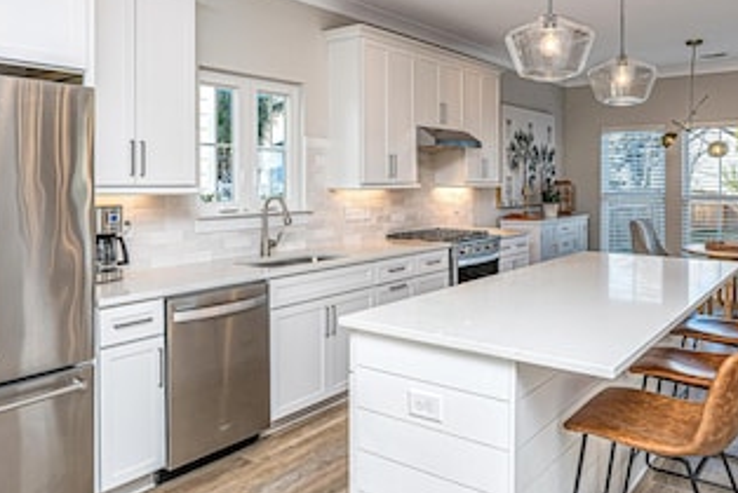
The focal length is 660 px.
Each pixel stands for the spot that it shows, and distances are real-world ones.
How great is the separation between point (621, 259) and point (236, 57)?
8.76 feet

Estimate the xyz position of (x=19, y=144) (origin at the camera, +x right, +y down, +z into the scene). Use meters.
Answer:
(-1.21, -0.36, 2.30)

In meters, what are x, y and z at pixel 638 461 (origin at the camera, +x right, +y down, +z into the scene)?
(1.25, 0.98, 3.07)

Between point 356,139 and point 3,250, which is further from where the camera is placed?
point 356,139

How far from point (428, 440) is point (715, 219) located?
21.2 ft

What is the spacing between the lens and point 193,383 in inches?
122

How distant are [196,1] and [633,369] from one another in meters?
2.94

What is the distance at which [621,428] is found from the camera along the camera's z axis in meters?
2.07

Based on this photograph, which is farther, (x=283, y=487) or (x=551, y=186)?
(x=551, y=186)

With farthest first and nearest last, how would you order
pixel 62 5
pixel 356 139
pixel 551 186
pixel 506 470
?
pixel 551 186
pixel 356 139
pixel 62 5
pixel 506 470

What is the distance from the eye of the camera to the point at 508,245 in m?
5.78

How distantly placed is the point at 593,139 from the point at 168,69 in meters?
6.15

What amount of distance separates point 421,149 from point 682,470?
10.6 feet

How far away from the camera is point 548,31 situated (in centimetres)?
267

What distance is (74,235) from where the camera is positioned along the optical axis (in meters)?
2.48

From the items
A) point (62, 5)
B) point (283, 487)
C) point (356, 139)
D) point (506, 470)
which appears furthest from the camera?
point (356, 139)

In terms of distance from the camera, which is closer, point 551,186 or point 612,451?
point 612,451

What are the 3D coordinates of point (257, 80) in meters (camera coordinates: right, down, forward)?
(-0.71, -1.07, 4.17)

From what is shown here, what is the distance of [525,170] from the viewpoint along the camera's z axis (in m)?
7.43

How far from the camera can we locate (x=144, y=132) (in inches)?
127

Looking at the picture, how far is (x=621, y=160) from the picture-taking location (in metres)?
7.91

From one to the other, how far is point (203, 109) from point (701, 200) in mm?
5968

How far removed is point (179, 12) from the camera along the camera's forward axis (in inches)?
130
